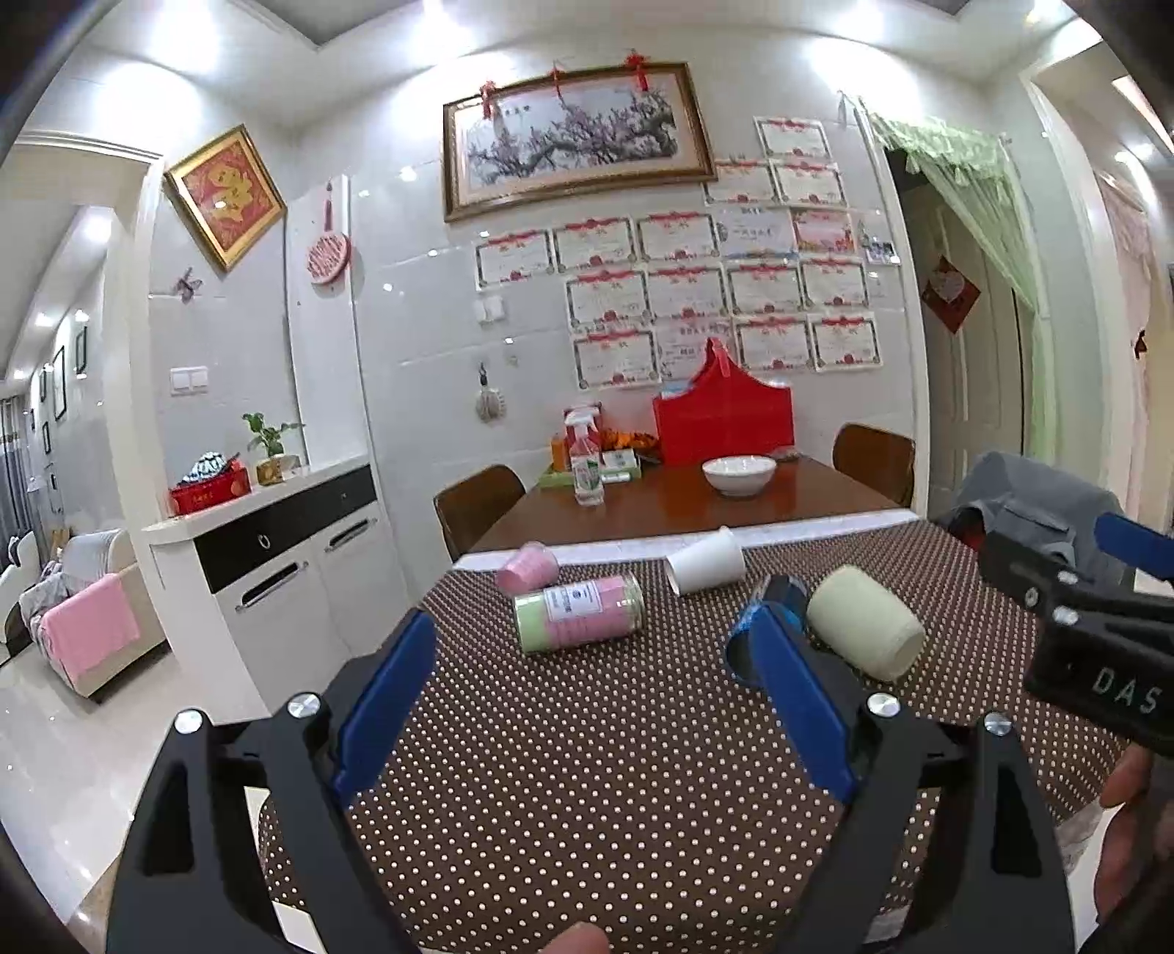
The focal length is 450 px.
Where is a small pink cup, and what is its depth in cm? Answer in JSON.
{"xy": [532, 568], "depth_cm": 60.1}
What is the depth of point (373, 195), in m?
1.36
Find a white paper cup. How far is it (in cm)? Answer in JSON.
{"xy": [715, 561], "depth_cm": 53.9}
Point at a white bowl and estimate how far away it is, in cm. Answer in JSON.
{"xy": [731, 475], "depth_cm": 91.7}
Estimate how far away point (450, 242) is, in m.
1.40
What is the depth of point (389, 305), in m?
1.48
